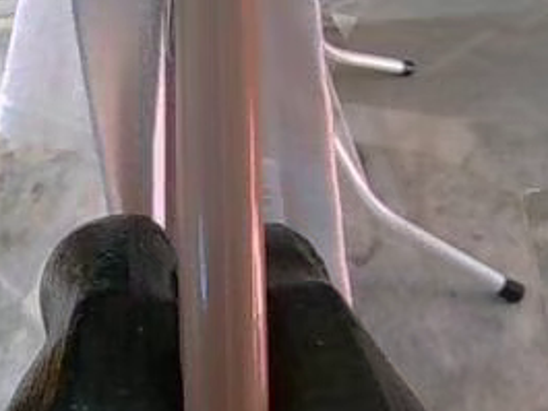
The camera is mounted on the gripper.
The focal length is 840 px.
Q1. camera to point (259,368) distance pls
[m]
A1. 0.064

Q2. Tell me the distance from the viewpoint to point (251,255). [m]
A2. 0.063

Q3. How far from the camera would you say point (478,383) is, in m?
A3. 1.055

Q4. So how far away from us is point (34,391) in this picture, in m?
A4. 0.063

Q5. depth from camera for point (416,325)
[m]
A5. 1.127

Q6. How far is point (416,325) away from point (478,383), in m?
A6. 0.112

Q7. Point (207,127) is how far from the camera, in m?
A7. 0.065

